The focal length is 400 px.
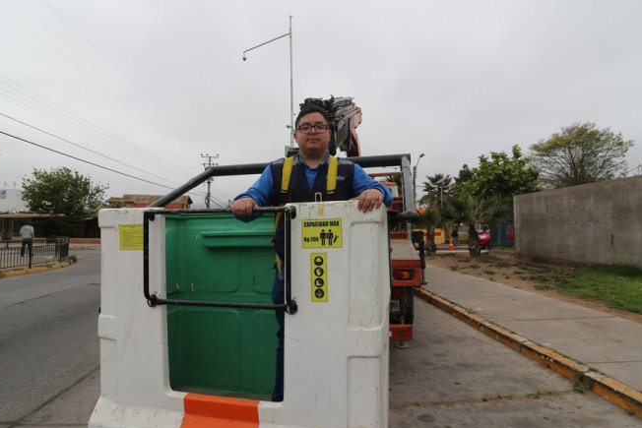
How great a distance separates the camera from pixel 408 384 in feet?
12.6

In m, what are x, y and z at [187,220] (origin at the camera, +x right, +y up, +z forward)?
(-0.72, -0.04, 2.15)

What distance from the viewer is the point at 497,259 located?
14.7 m

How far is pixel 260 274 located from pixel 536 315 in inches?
213

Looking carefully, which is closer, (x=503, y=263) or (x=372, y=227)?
(x=372, y=227)

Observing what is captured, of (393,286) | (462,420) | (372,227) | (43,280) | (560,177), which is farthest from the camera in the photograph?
(560,177)

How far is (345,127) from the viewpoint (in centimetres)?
528

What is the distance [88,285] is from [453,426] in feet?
34.4

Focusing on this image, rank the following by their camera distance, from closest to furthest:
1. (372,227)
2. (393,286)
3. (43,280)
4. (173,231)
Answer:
(372,227) → (173,231) → (393,286) → (43,280)

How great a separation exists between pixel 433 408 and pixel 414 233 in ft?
10.4

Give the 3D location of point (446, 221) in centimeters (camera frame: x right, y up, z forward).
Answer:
(478, -30, 1513)

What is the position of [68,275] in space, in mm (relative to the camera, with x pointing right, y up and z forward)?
(-8623, -2083, 13556)

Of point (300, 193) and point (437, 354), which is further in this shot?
point (437, 354)

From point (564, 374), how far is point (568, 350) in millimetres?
526

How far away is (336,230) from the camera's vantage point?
1.64 meters

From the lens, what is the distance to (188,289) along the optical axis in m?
2.19

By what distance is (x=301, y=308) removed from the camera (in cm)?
167

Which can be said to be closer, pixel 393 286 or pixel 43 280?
pixel 393 286

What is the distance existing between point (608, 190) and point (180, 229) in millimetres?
11369

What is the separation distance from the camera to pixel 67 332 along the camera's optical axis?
19.0 feet

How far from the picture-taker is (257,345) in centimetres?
222

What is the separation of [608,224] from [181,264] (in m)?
11.2

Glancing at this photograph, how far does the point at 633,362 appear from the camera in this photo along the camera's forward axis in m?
3.93
